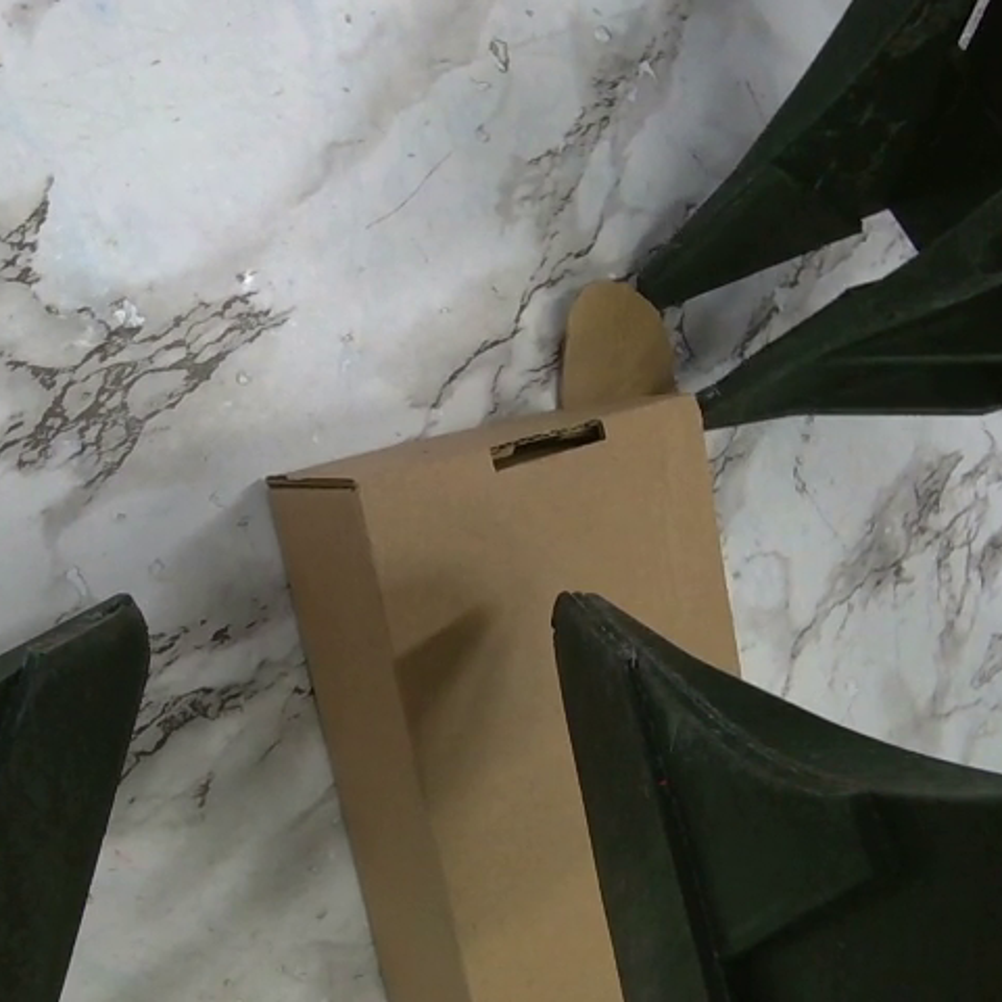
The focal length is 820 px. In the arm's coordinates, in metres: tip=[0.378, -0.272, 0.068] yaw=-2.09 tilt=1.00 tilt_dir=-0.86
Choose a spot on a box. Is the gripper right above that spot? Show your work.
Box: pixel (435, 552)
Spot straight below the gripper: (255, 598)
Gap right in the picture ≈ 0.017 m
Gap up in the picture ≈ 0.011 m
Picture right, in the arm's axes = (cos(yaw), sin(yaw)) = (cos(-2.09), sin(-2.09)) = (-0.496, -0.868)
Picture up, in the arm's axes = (-sin(yaw), cos(yaw)) = (0.868, -0.496)
Move = gap right × picture right + gap up × picture up = 0.017 × (-0.496, -0.868) + 0.011 × (0.868, -0.496) = (0.001, -0.020) m
New position = tip + move = (0.378, -0.272) + (0.001, -0.020) = (0.379, -0.292) m
Length of the move = √(0.001² + (-0.020)²) = 0.02002 m
Lined up (within 0.02 m)? 0.02002 ≥ 0.02, so no
